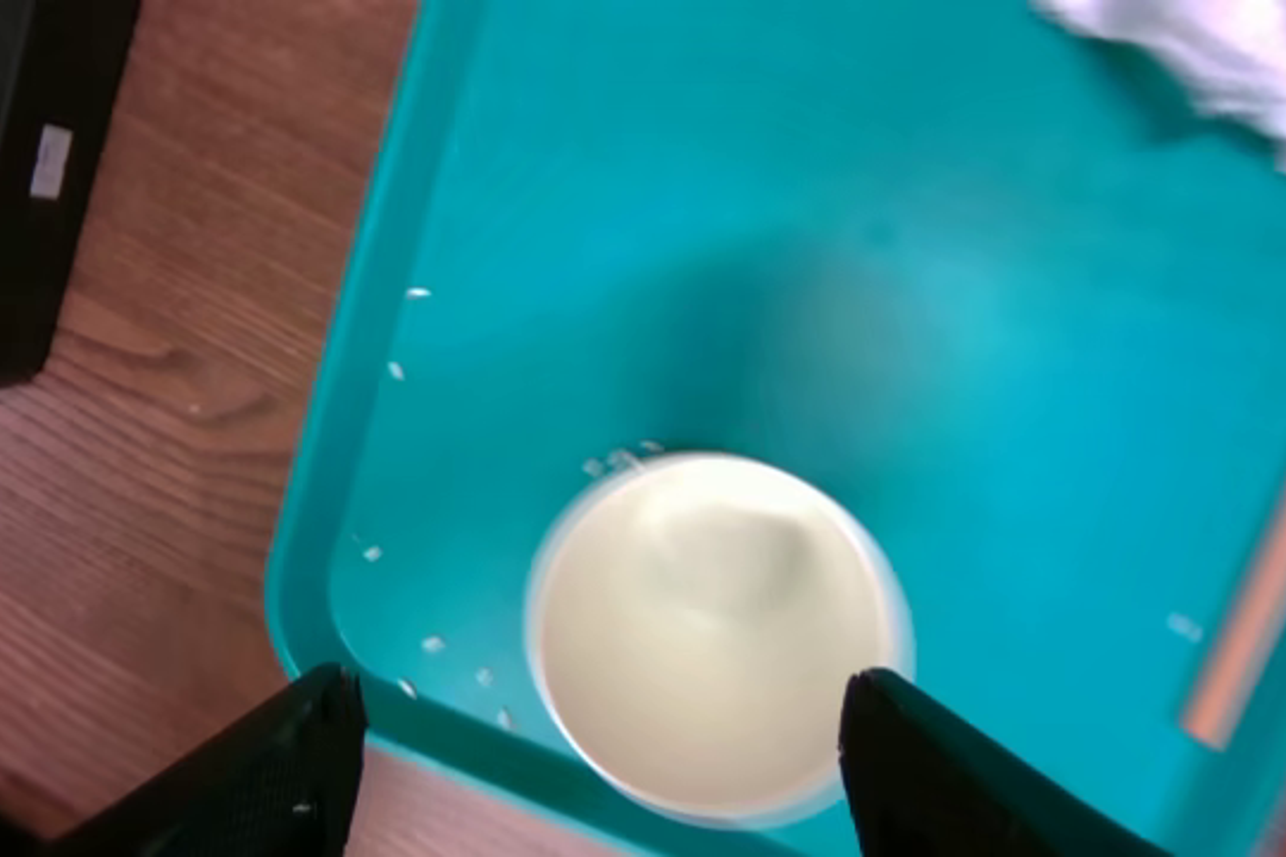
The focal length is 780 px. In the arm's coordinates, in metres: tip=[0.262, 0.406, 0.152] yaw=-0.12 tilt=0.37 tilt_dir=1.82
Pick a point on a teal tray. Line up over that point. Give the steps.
Teal tray: at (848, 239)
Spot straight below the gripper: (669, 497)
Error right in the picture ≈ 0.052 m
Error up in the picture ≈ 0.078 m
Picture right, in the arm's axes = (cos(yaw), sin(yaw)) = (cos(-0.12), sin(-0.12)) = (0.993, -0.120)
Picture up, in the arm's axes = (-sin(yaw), cos(yaw)) = (0.120, 0.993)
Move = error right × picture right + error up × picture up = 0.052 × (0.993, -0.120) + 0.078 × (0.120, 0.993) = (0.061, 0.071) m
New position = tip + move = (0.262, 0.406) + (0.061, 0.071) = (0.323, 0.477) m
Distance to move = √(0.061² + 0.071²) = 0.094 m
Lined up before the move (within 0.02 m)? 0.094 ≥ 0.02, so no
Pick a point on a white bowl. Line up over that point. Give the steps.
White bowl: at (715, 598)
Spot straight below the gripper: (669, 497)
Error right in the picture ≈ 0.014 m
Error up in the picture ≈ -0.032 m
Picture right, in the arm's axes = (cos(yaw), sin(yaw)) = (cos(-0.12), sin(-0.12)) = (0.993, -0.120)
Picture up, in the arm's axes = (-sin(yaw), cos(yaw)) = (0.120, 0.993)
Move = error right × picture right + error up × picture up = 0.014 × (0.993, -0.120) + (-0.032) × (0.120, 0.993) = (0.010, -0.033) m
New position = tip + move = (0.262, 0.406) + (0.010, -0.033) = (0.272, 0.373) m
Distance to move = √(0.010² + (-0.033)²) = 0.034 m
Lined up before the move (within 0.02 m)? 0.034 ≥ 0.02, so no
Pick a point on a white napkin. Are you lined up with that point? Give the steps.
White napkin: at (1265, 58)
Spot straight below the gripper: (669, 497)
Error right in the picture ≈ 0.144 m
Error up in the picture ≈ 0.115 m
Picture right, in the arm's axes = (cos(yaw), sin(yaw)) = (cos(-0.12), sin(-0.12)) = (0.993, -0.120)
Picture up, in the arm's axes = (-sin(yaw), cos(yaw)) = (0.120, 0.993)
Move = error right × picture right + error up × picture up = 0.144 × (0.993, -0.120) + 0.115 × (0.120, 0.993) = (0.157, 0.097) m
New position = tip + move = (0.262, 0.406) + (0.157, 0.097) = (0.419, 0.503) m
Distance to move = √(0.157² + 0.097²) = 0.185 m
Lined up (within 0.02 m)? 0.185 ≥ 0.02, so no
